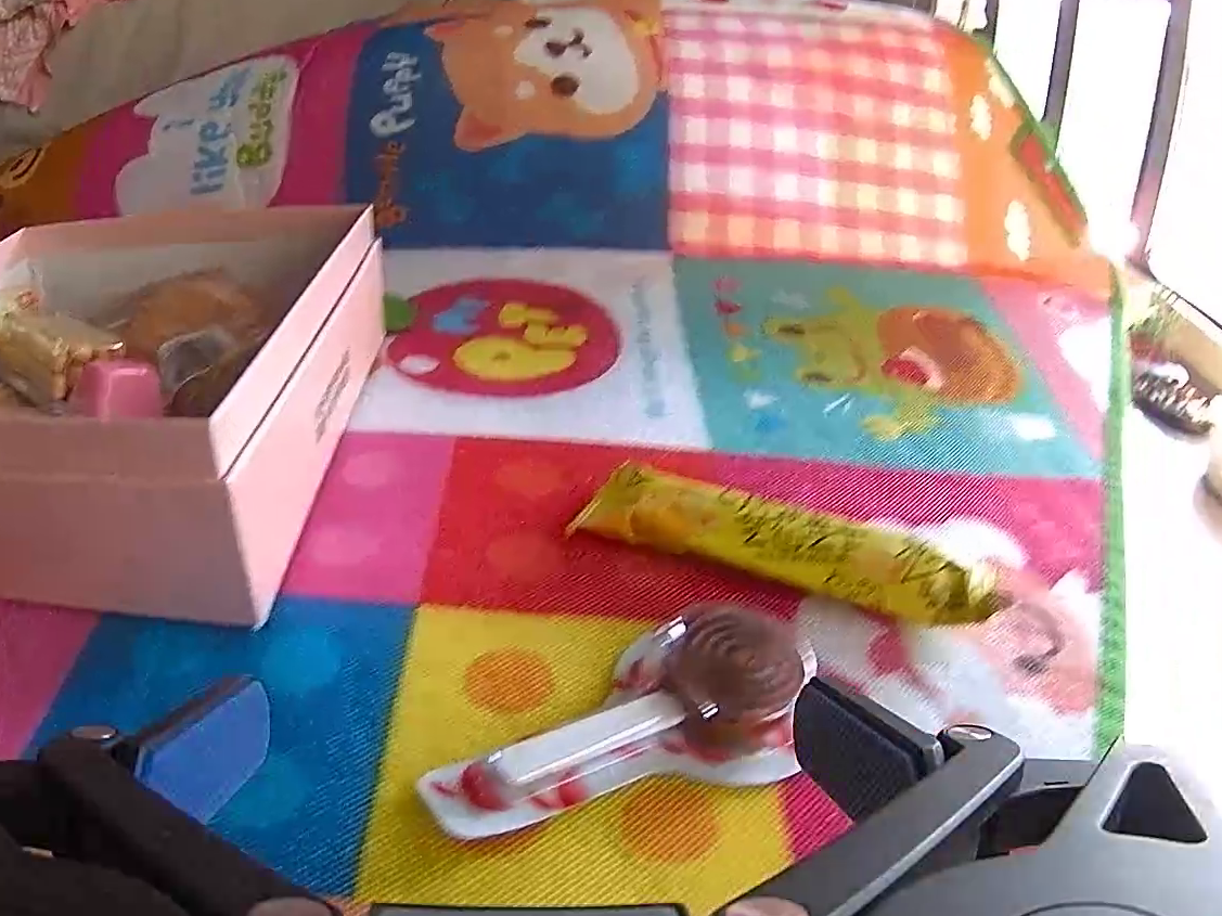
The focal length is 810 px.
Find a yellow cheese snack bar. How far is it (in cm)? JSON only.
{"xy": [887, 572], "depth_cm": 23.1}
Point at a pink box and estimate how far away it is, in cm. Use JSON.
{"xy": [177, 518], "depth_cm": 20.4}
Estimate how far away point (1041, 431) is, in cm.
33.6
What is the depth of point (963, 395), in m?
0.361
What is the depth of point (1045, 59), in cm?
241.1
